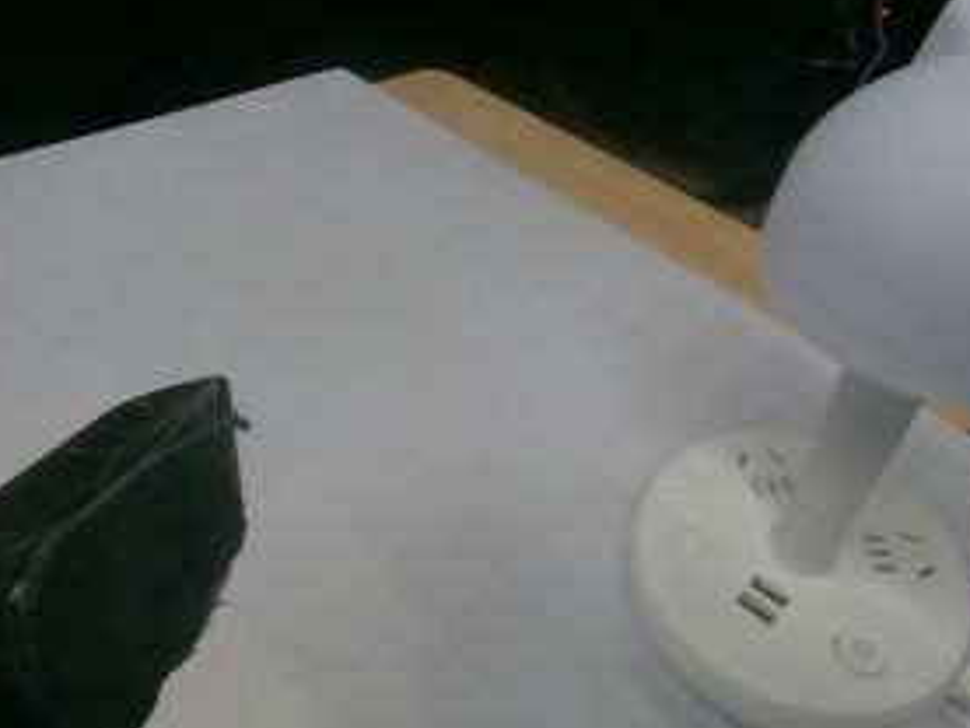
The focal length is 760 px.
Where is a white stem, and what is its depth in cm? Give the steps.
Pixel: (870, 411)
Edges: (807, 461), (870, 492)
Size in the image = √((870 - 807)² + (492 - 461)²) = 70 px
True size ≈ 2.0 cm
Depth = focal length · true size / size in the image = 760 · 2.0 / 70 = 21.7 cm
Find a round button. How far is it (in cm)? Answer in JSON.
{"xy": [859, 649], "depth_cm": 23.7}
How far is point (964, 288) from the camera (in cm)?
15.0
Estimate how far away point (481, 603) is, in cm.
27.6
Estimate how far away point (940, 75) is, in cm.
16.1
